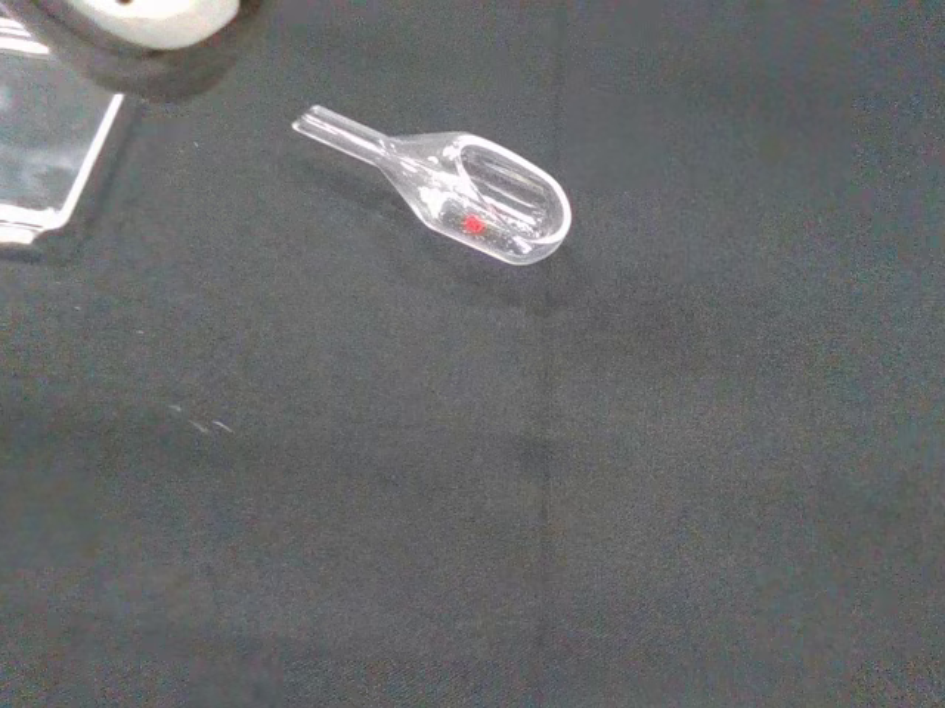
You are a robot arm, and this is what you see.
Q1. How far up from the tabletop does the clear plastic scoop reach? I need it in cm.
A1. It stands 2.7 centimeters high.

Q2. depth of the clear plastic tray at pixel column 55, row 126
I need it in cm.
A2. I'd say 32.1 centimeters.

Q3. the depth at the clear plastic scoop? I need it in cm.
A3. It's about 32.2 centimeters away.

